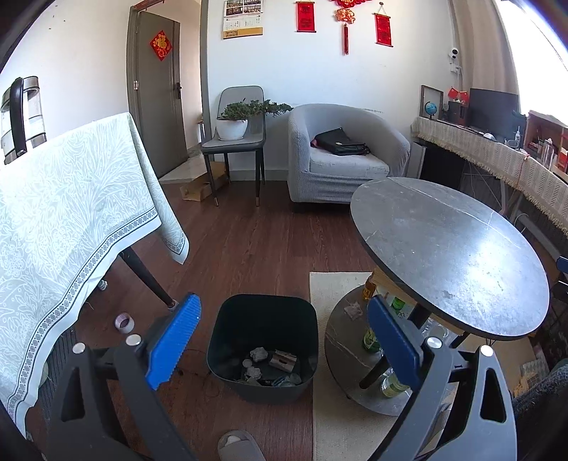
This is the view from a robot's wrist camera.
Find out if the surface at x=162, y=279 is farther than 40 cm from the camera
True or false?

True

Find out if the surface at x=192, y=346 is farther than 28 cm from the camera
True or false?

True

Find out if the surface at x=277, y=212 is farther than 60 cm from the camera
True or false?

True

Find out if the surface at x=205, y=317 is farther than 200 cm from the camera
True or false?

False

